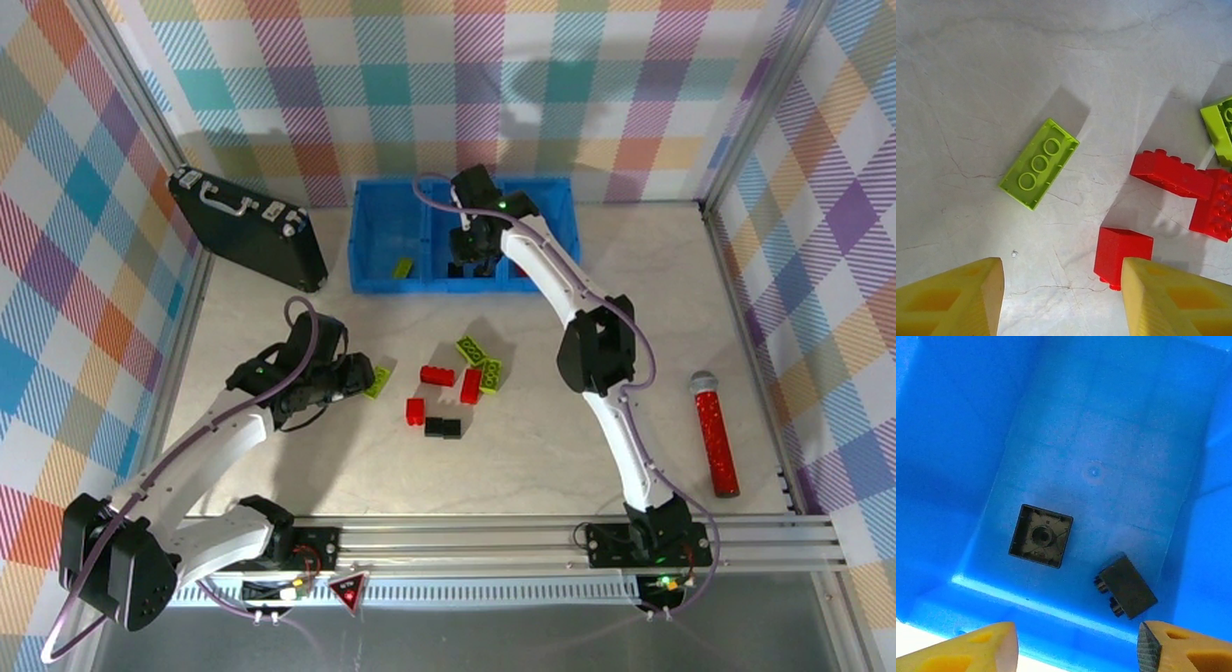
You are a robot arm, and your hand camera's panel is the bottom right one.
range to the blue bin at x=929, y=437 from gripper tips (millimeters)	98
